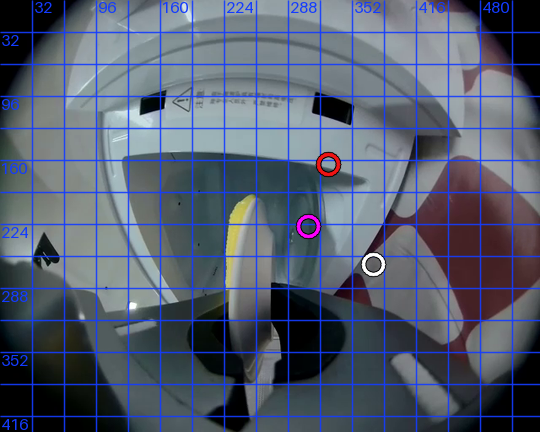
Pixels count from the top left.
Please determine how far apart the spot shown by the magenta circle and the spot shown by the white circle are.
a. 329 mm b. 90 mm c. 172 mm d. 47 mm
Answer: b. 90 mm
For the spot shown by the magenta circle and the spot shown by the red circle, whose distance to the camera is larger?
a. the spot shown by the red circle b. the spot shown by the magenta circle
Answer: b. the spot shown by the magenta circle
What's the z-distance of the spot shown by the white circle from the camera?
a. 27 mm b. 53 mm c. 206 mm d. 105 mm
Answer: d. 105 mm
